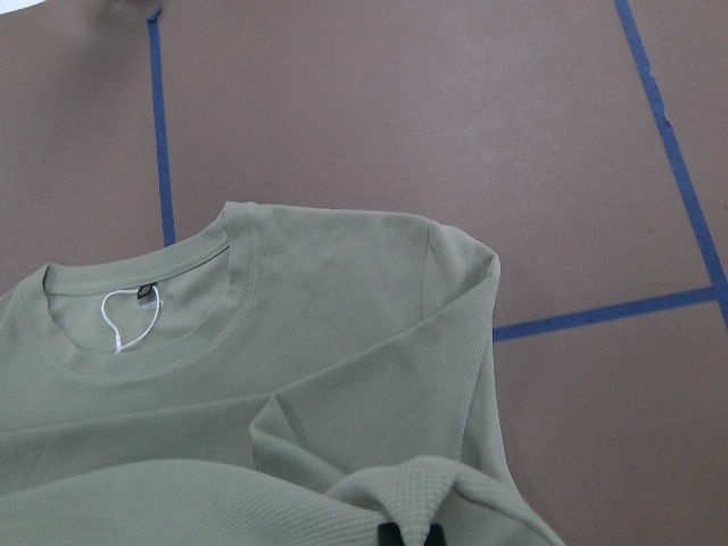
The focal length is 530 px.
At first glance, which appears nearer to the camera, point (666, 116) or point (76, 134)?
point (666, 116)

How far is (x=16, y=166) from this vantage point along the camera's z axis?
473mm

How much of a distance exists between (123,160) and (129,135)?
24mm

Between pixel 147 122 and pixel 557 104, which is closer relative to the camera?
pixel 557 104

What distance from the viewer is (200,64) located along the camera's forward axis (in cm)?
47.0

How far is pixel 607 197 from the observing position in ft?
1.272

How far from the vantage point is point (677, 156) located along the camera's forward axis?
38.7 centimetres

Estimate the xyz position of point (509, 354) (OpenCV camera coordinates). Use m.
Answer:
(0.101, 0.058, 0.370)

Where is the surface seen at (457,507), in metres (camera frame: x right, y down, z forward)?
(0.038, 0.097, 0.216)

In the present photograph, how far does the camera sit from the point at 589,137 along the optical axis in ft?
1.315

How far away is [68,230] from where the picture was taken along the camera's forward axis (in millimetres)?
449

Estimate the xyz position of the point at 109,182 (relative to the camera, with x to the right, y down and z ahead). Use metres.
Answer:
(-0.221, -0.077, 0.454)

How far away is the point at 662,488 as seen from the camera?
337 millimetres

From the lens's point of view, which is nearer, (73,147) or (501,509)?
(501,509)

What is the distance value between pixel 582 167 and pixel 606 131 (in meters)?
0.035

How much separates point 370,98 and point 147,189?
8.01 inches

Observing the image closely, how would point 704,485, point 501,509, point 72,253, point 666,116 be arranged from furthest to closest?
point 72,253
point 666,116
point 704,485
point 501,509

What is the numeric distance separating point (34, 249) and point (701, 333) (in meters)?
0.523

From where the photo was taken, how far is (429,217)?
1.326ft

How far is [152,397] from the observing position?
399 mm

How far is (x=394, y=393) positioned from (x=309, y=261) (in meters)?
0.119

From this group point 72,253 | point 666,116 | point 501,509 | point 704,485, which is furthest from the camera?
point 72,253

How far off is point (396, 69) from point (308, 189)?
0.125 meters
